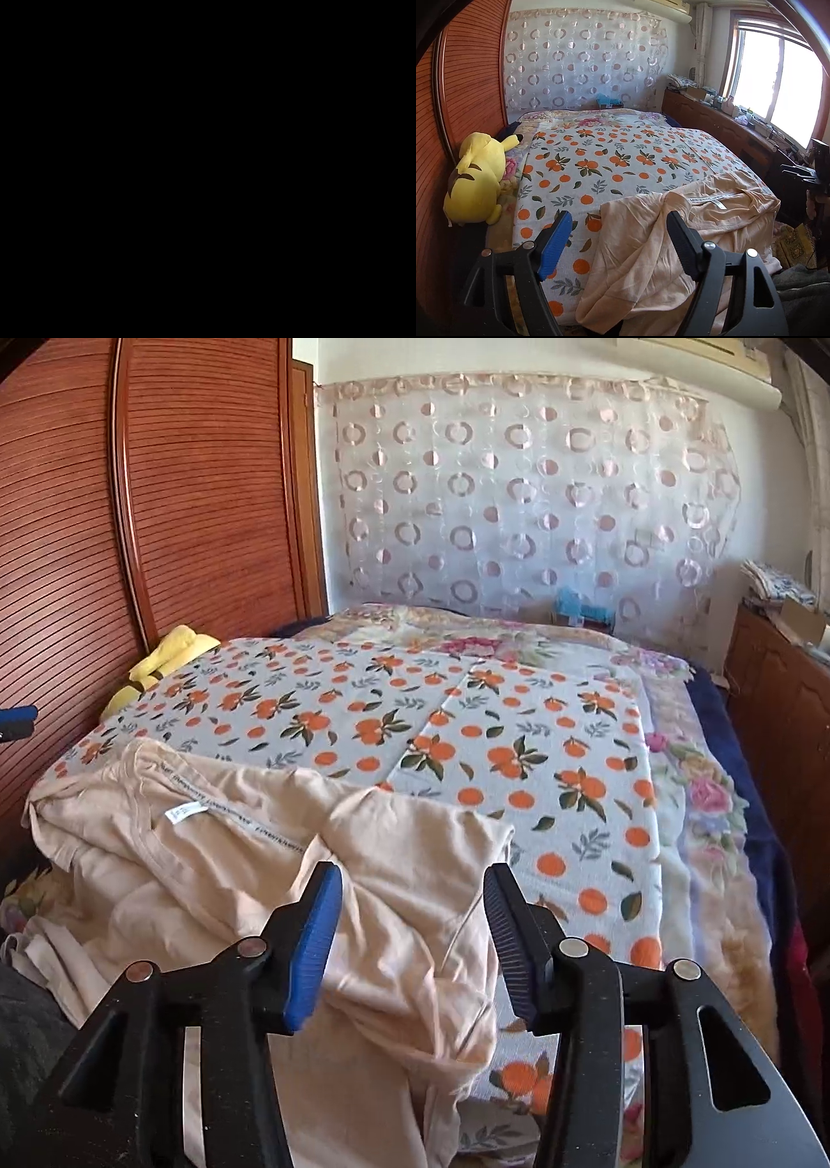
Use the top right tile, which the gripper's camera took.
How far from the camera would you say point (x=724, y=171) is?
About 15.0 inches from the camera.
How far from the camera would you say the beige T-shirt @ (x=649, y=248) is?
About 6.3 inches from the camera.
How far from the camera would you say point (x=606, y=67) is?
About 67.2 inches from the camera.
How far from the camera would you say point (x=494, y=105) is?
About 29.0 inches from the camera.
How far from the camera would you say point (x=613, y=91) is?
About 75.8 inches from the camera.
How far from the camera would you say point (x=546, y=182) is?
About 10.4 inches from the camera.
